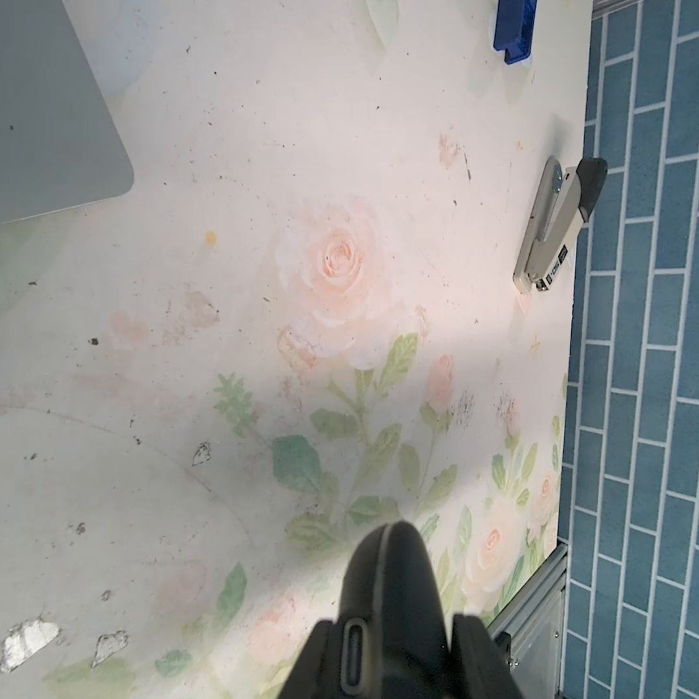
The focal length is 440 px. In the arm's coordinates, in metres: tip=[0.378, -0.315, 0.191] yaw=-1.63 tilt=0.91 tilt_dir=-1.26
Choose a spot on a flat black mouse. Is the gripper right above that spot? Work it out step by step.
Flat black mouse: at (389, 566)
Going straight down, the gripper lands at: (111, 448)
Offset right in the image ~ -0.003 m
Offset up in the image ~ 0.015 m (as if seen from straight overhead; perspective puts the point's pixel below the landing spot)
Image right, in the arm's axes = (cos(yaw), sin(yaw)) = (cos(-1.63), sin(-1.63)) = (-0.059, -0.998)
Image up, in the arm's axes = (-sin(yaw), cos(yaw)) = (0.998, -0.059)
Move = offset right * image right + offset up * image up = -0.003 * (-0.059, -0.998) + 0.015 * (0.998, -0.059) = (0.015, 0.002) m
Goal = tip + move = (0.378, -0.315) + (0.015, 0.002) = (0.393, -0.313) m
Distance to move = sqrt(0.015**2 + 0.002**2) = 0.015 m
Lined up (within 0.02 m)? 0.015 < 0.02, so yes
